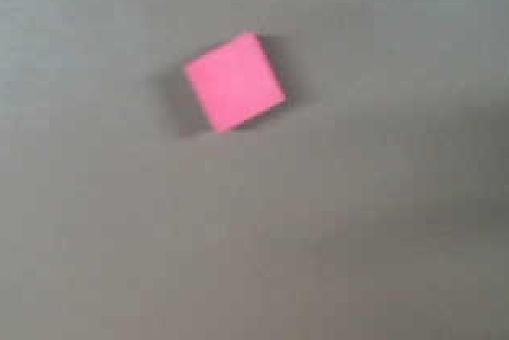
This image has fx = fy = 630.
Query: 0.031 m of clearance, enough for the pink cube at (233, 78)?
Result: No.
